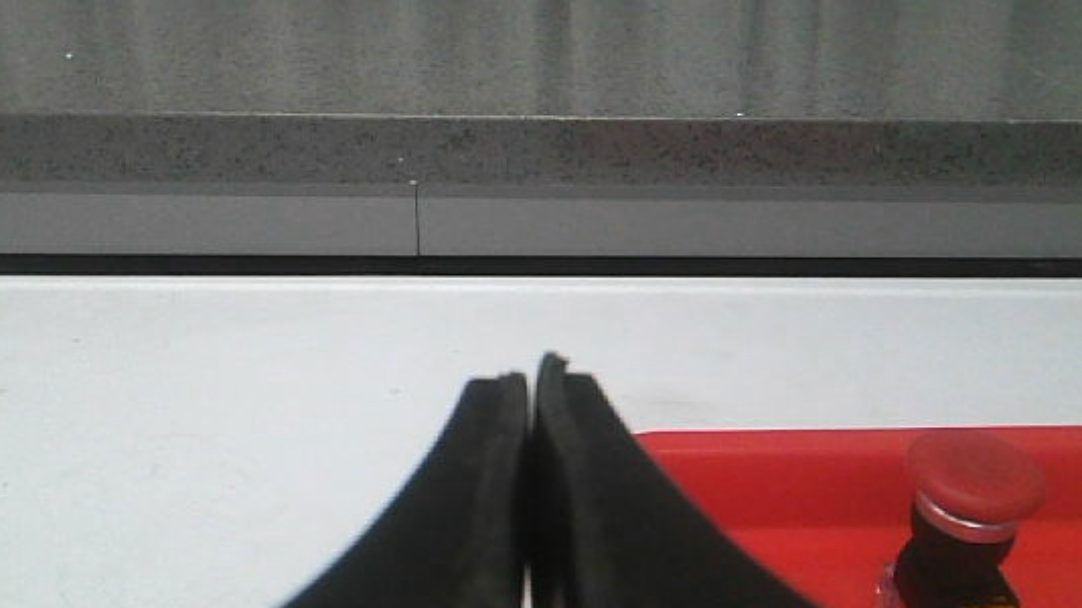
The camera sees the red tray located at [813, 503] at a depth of 0.378m.
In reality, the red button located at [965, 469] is 0.036m wide.
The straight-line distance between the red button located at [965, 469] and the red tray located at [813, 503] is 0.095m.
